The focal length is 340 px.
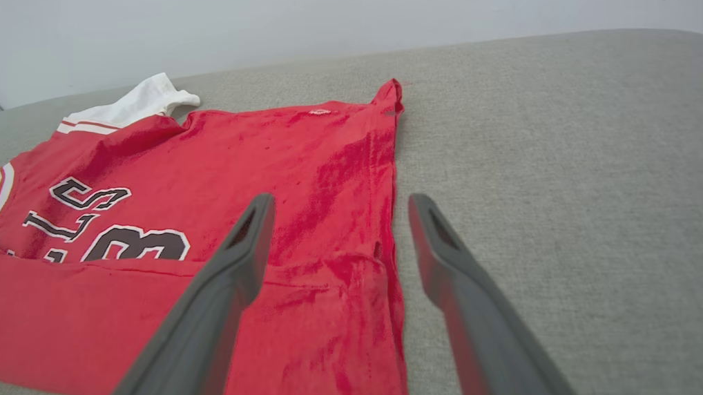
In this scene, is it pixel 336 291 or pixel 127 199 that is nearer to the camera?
pixel 336 291

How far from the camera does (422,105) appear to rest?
0.30 meters

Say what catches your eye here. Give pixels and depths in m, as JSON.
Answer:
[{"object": "red cloth", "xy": [338, 285], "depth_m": 0.189}]

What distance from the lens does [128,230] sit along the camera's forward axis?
241mm

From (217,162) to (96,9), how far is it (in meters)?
0.58

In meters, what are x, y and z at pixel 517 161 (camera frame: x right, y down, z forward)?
(0.114, -0.025, 0.236)

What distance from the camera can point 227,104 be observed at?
35.9 cm

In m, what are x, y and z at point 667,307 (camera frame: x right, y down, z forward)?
(0.152, 0.053, 0.165)

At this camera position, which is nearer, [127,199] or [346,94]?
[127,199]

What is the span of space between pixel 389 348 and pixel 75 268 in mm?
216

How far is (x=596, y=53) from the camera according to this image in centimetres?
33.0

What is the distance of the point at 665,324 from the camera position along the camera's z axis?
6.31 inches

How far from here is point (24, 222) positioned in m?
0.25

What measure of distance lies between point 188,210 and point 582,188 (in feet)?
0.87

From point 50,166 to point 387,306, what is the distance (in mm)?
359

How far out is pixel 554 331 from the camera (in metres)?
0.17

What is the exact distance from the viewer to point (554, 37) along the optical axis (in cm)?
37.3

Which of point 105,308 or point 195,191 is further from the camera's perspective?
point 195,191
